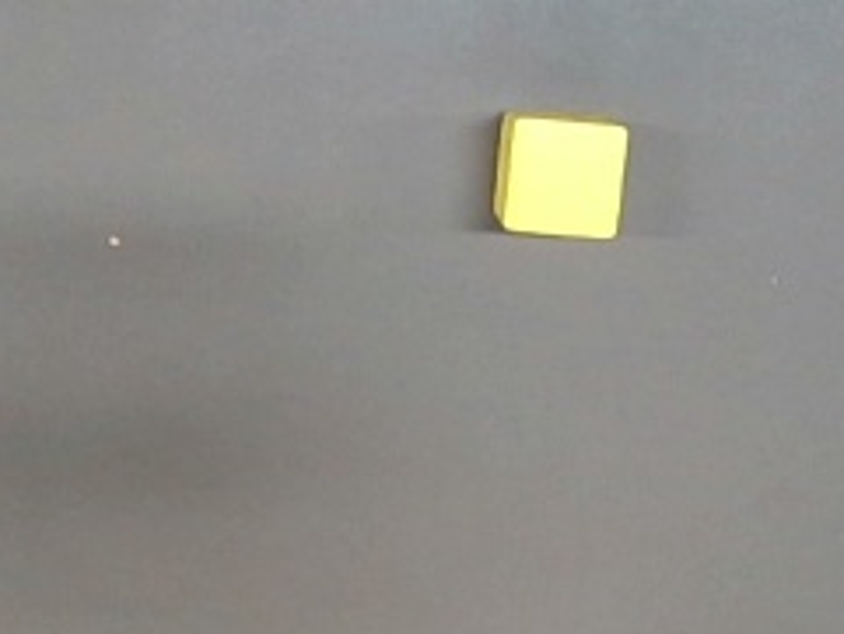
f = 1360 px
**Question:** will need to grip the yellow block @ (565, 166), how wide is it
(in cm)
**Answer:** I'd put it at 5.5 centimeters.

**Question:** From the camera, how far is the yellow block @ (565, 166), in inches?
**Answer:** Estimated at 23.3 inches.

